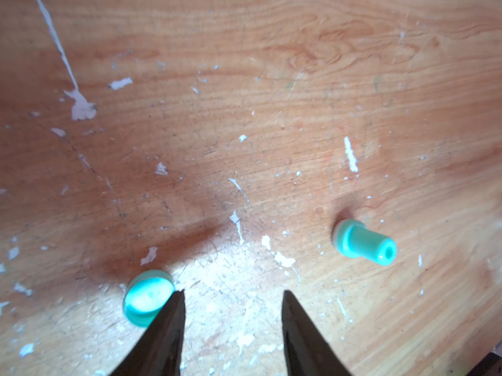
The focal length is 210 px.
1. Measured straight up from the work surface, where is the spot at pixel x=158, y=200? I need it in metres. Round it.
0.00m
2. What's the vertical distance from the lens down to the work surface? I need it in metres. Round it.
0.12m
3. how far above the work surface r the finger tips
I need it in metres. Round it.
0.04m
